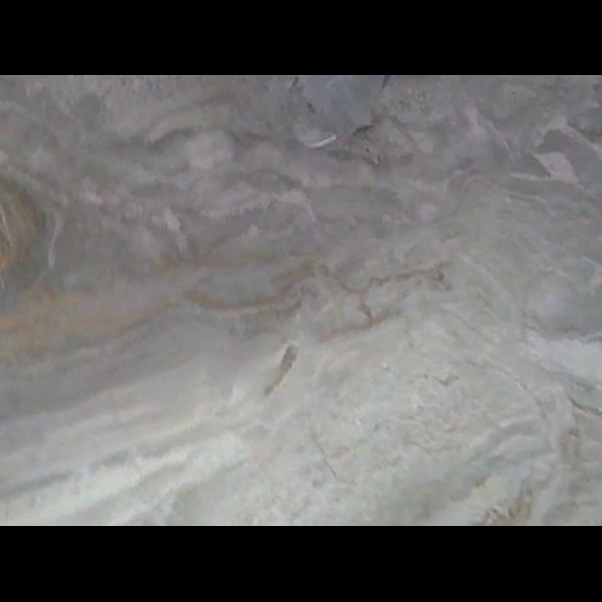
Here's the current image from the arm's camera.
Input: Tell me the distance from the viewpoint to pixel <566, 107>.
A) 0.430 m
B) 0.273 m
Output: A
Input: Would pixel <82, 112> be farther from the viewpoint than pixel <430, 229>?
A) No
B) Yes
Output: A
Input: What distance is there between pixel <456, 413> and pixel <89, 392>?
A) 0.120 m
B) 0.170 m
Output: B
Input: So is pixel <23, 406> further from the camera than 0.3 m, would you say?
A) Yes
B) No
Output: B
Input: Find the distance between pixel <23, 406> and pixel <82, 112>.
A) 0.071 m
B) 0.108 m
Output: B
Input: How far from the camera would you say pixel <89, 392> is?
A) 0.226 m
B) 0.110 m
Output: A
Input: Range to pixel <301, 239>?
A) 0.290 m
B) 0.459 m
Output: A
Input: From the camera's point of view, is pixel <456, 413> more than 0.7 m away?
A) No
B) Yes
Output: A
